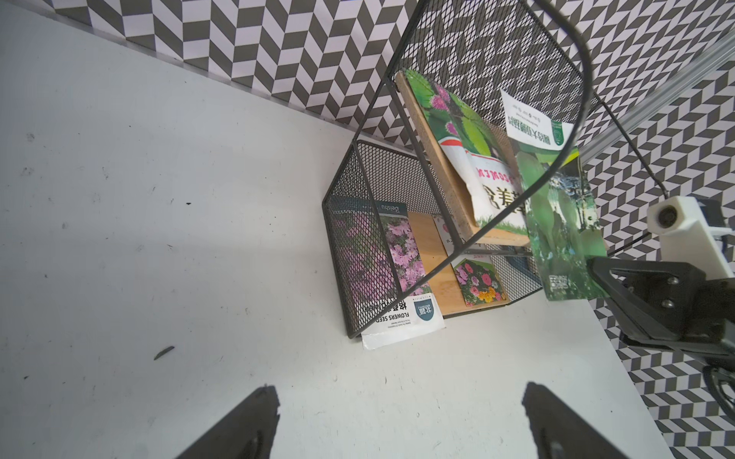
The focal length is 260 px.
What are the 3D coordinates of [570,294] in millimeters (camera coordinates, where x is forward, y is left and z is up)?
(215, -155, -40)

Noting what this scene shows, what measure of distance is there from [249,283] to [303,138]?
217 millimetres

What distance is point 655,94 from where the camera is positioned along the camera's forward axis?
0.58 meters

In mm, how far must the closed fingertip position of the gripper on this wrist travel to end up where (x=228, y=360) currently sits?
158

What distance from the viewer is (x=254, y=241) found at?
25.1 cm

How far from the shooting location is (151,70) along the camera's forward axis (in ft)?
0.91

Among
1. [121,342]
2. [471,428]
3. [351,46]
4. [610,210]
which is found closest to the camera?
[121,342]

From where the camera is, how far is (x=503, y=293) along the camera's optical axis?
1.434 ft

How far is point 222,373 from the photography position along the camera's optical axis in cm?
18.9

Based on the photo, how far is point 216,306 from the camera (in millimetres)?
207

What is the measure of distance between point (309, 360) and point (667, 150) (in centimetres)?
84.7

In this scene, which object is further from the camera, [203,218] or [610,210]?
[610,210]

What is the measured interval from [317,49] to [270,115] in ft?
0.35

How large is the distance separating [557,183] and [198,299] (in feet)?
1.05

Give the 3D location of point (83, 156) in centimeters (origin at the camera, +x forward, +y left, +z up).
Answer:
(20.7, 24.3, 6.5)

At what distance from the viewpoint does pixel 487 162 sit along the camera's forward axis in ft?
0.66

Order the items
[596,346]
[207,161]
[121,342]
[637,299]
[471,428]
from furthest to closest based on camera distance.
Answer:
1. [596,346]
2. [471,428]
3. [207,161]
4. [637,299]
5. [121,342]

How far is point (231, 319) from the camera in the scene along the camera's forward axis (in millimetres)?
208

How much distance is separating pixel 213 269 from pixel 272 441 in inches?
6.87

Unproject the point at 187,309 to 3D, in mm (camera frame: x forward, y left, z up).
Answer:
(196, 151, -48)

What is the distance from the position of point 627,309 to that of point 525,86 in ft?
1.41

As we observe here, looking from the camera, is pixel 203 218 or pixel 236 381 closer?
pixel 236 381

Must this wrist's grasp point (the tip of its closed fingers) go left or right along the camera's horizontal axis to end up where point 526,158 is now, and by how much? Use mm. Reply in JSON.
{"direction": "right", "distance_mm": 111}

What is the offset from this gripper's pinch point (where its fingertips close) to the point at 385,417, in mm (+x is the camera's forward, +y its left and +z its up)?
(142, 0, -101)

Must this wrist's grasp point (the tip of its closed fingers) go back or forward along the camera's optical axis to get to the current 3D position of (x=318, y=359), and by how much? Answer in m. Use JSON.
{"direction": "forward", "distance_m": 0.134}

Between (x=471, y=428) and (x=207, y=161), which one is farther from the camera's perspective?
(x=471, y=428)

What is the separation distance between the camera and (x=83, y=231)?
18.5cm
